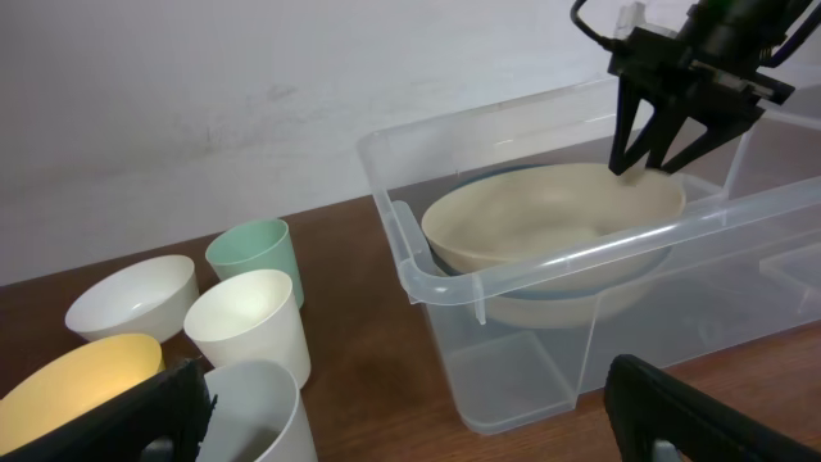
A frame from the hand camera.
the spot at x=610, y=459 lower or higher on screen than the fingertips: lower
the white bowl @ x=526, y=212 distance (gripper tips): 351 mm
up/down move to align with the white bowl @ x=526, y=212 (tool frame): 96 mm down
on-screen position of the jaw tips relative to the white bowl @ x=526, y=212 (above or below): below
